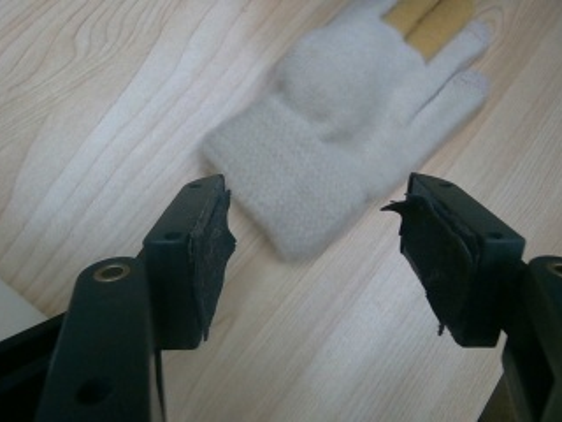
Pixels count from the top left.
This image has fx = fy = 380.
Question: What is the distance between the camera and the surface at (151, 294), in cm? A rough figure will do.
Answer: Around 8 cm.

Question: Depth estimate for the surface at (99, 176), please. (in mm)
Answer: I'd say 183 mm.

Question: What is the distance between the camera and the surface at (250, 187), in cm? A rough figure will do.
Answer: Depth: 18 cm.

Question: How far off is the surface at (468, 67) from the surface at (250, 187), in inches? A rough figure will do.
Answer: I get 6 in.

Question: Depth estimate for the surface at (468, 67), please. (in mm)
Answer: Close to 229 mm.

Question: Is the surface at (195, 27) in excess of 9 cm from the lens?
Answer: yes

